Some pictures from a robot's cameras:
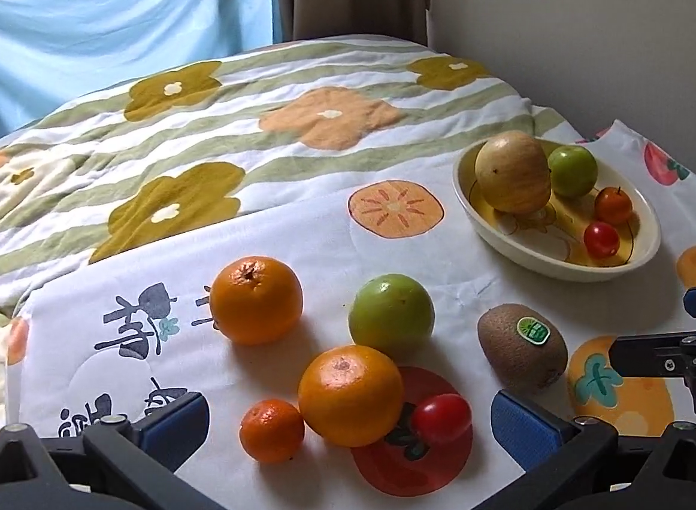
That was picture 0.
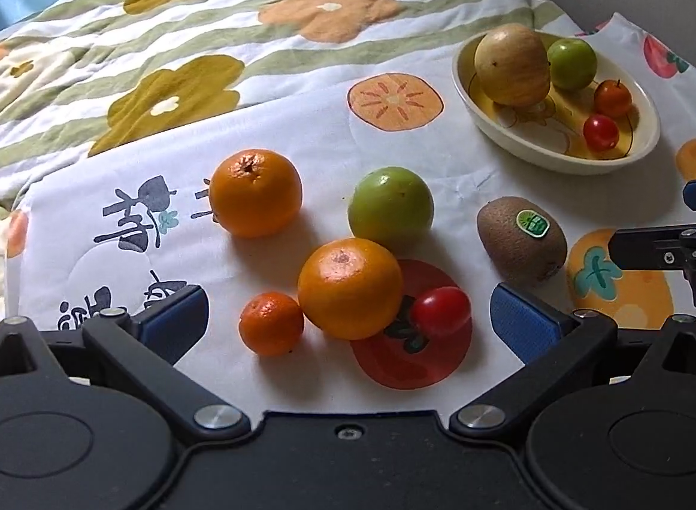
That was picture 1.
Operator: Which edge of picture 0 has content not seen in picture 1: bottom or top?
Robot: top
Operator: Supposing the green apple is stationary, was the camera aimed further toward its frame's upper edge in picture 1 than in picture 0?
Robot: no
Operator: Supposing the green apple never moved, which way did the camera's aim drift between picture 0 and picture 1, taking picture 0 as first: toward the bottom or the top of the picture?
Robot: the bottom
